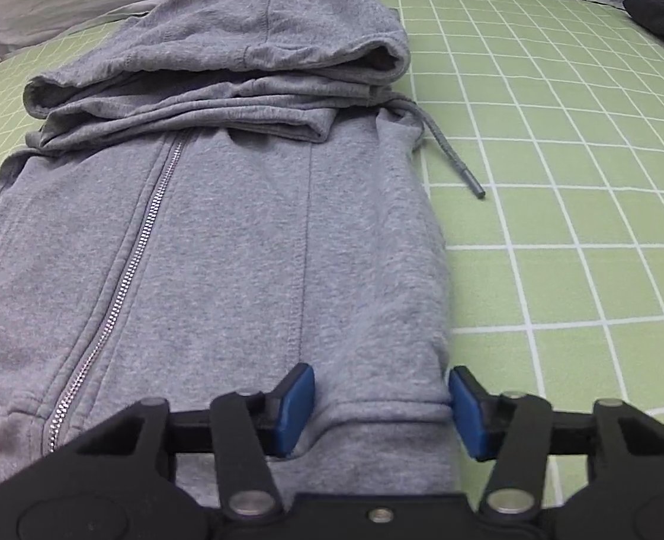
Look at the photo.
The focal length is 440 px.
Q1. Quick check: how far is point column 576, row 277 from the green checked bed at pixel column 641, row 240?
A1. 2.2 inches

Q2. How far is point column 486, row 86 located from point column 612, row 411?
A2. 11.7 inches

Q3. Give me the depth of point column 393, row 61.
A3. 9.9 inches

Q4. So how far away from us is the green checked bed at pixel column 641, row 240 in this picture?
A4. 7.9 inches

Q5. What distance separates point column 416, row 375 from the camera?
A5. 4.8 inches

